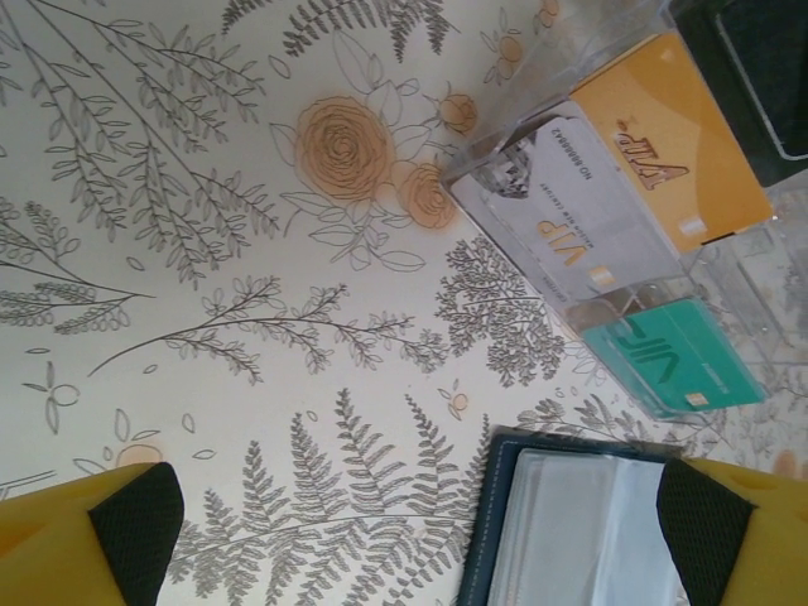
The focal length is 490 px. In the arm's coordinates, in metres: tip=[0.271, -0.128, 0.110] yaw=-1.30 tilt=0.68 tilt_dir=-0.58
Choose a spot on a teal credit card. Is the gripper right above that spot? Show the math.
Teal credit card: pixel (669, 352)
Where the gripper would land: (275, 396)
Error right in the image ≈ 0.186 m
Error up in the image ≈ 0.004 m
Image right, in the arm's axes = (cos(yaw), sin(yaw)) = (cos(-1.30), sin(-1.30)) = (0.267, -0.964)
Image up, in the arm's axes = (-sin(yaw), cos(yaw)) = (0.964, 0.267)
Move = error right × image right + error up × image up = 0.186 × (0.267, -0.964) + 0.004 × (0.964, 0.267) = (0.054, -0.178) m
Goal = tip + move = (0.271, -0.128) + (0.054, -0.178) = (0.325, -0.306) m
Length of the move = √(0.054² + (-0.178)²) = 0.186 m
Lined up (within 0.02 m)? 0.186 ≥ 0.02, so no
